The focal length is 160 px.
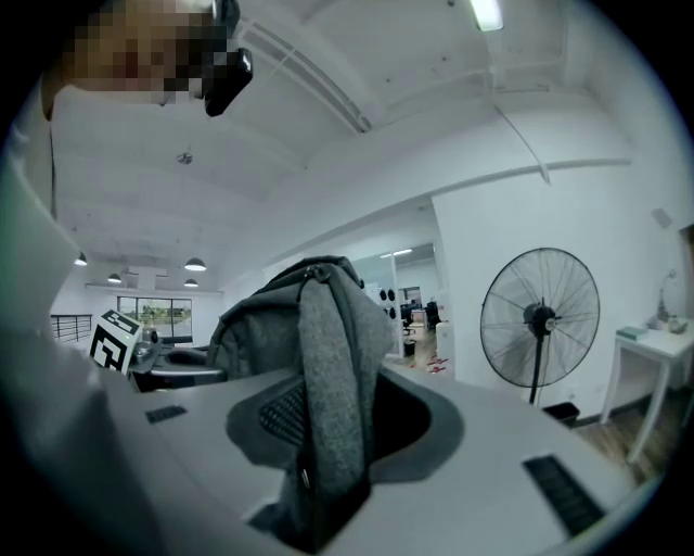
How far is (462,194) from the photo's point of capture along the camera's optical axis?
1.131 metres

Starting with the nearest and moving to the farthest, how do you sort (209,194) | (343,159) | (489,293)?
(489,293) → (343,159) → (209,194)

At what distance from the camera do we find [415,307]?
635.7 cm

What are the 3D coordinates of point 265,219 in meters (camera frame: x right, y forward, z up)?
(-1.747, 3.119, 1.264)

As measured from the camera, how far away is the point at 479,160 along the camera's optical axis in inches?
38.68

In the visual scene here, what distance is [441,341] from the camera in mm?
2047

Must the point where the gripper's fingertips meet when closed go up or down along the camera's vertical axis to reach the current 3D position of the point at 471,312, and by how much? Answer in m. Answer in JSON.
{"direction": "down", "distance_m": 0.194}

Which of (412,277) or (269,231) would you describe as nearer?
(269,231)

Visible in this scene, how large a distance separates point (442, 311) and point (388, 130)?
2.480 m

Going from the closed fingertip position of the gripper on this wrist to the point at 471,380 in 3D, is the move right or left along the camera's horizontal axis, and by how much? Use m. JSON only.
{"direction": "right", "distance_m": 0.987}

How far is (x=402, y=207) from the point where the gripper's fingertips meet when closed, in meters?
1.721

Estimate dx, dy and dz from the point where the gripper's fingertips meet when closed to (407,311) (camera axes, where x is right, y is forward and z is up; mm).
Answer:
(2186, 5692, -1098)

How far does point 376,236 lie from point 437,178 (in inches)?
102.71

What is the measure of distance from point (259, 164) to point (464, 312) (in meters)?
3.525

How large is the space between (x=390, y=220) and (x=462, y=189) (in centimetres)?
255.1

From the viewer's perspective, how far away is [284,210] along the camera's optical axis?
2.677 metres

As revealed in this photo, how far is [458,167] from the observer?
3.630 feet

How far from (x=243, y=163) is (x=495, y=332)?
3834 mm

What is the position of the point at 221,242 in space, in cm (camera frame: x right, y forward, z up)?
(-418.7, 457.3, 123.5)

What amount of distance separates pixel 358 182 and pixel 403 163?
560 mm

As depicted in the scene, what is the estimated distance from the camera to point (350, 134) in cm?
186.7

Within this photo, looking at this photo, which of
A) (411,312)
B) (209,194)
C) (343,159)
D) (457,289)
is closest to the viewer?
(457,289)

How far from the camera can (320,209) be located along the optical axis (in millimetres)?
2115

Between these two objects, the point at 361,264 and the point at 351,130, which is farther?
the point at 361,264

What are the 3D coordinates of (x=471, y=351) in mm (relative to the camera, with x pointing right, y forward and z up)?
(954, 1038, -554)

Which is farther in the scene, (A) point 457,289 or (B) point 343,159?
(B) point 343,159

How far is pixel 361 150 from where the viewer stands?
68.72 inches
